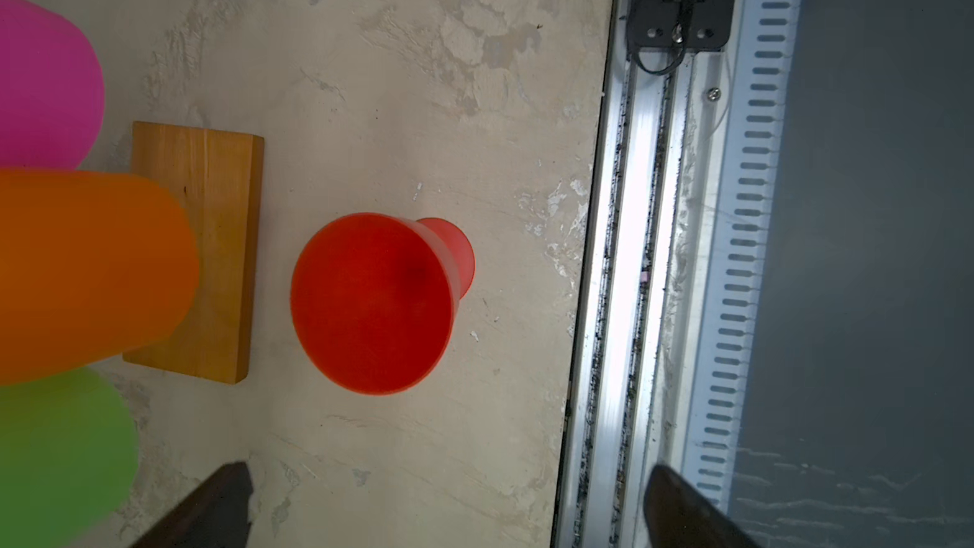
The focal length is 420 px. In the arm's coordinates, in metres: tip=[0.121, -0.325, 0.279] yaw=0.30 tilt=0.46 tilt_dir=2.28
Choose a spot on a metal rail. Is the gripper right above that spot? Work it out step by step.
Metal rail: pixel (626, 251)
Spot straight below the gripper: (499, 298)
Offset right in the picture ≈ 0.103 m
Offset up in the picture ≈ 0.038 m
Picture right, in the arm's axes = (cos(yaw), sin(yaw)) = (cos(0.30), sin(0.30)) = (0.955, 0.296)
Picture up, in the arm's axes = (-sin(yaw), cos(yaw)) = (-0.296, 0.955)
Move = offset right × picture right + offset up × picture up = 0.103 × (0.955, 0.296) + 0.038 × (-0.296, 0.955) = (0.087, 0.067) m
Target = tip + move = (0.121, -0.325) + (0.087, 0.067) = (0.208, -0.258) m
Distance to move = √(0.087² + 0.067²) = 0.110 m
Lined up (within 0.02 m)? 0.110 ≥ 0.02, so no
